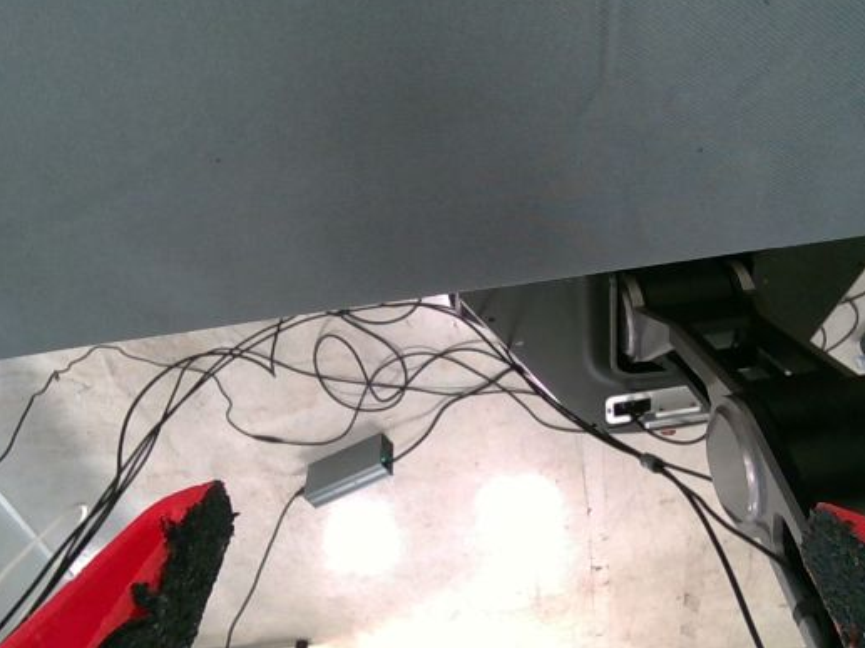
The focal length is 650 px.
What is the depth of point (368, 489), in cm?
153.2
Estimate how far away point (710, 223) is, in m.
0.229
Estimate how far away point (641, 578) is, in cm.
180.8
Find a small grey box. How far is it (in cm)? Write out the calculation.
Location: (348, 473)
Edge pixels: (302, 491), (393, 449)
Apparent span = sqrt((393 - 302)^2 + (491 - 449)^2) = 100 px
True span ≈ 22.1 cm
Distance from the camera = focal length * true span / apparent span = 650 * 22.1 / 100 = 143.7 cm
